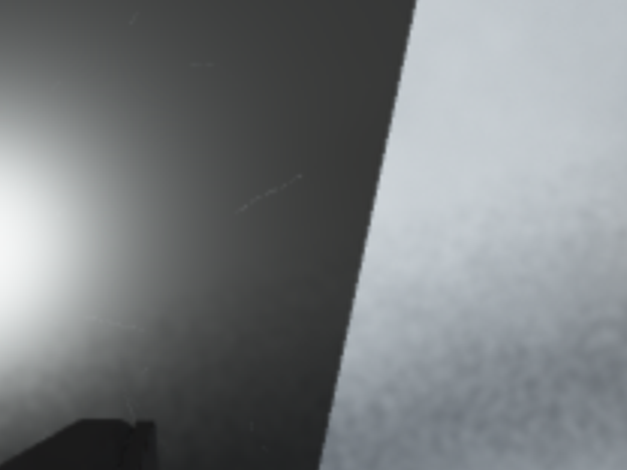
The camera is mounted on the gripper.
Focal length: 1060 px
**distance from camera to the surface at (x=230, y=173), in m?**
0.37

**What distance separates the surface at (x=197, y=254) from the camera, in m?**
0.37

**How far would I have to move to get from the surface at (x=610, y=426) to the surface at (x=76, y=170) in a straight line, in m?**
0.20

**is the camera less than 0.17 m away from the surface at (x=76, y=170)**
no

